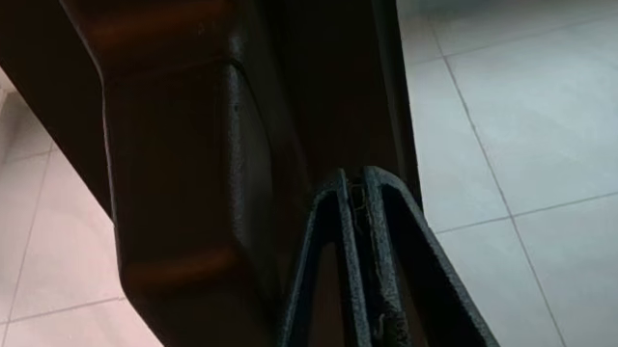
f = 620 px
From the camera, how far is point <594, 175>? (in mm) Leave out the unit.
1386
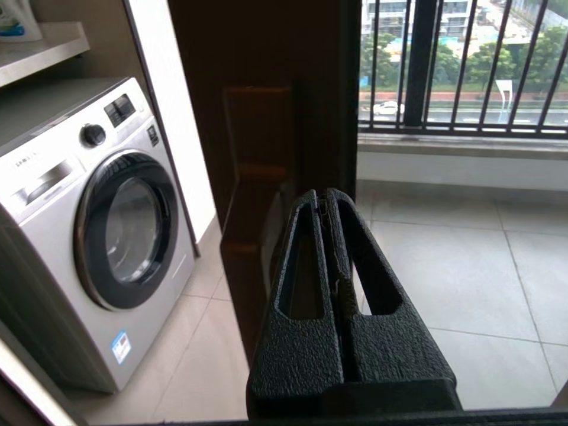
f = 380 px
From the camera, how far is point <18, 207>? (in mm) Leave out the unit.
823
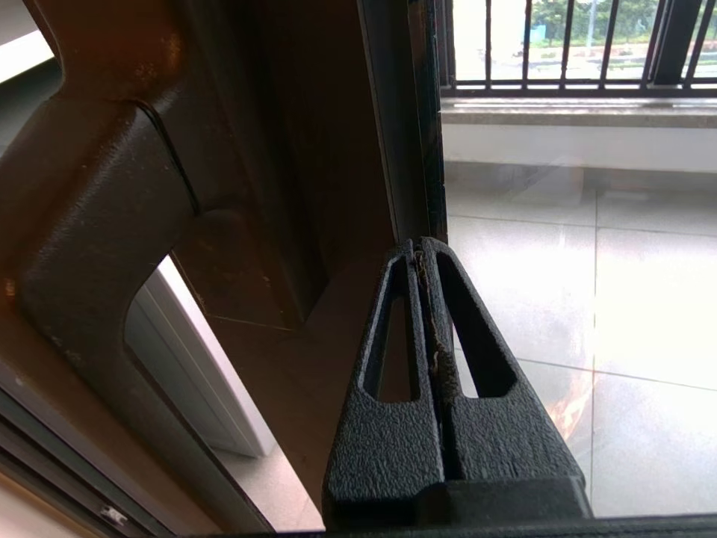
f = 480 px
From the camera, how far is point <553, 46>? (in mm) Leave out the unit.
1594
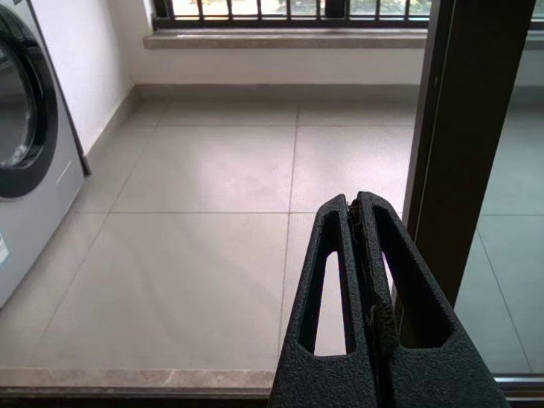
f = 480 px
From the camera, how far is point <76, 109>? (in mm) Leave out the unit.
1729
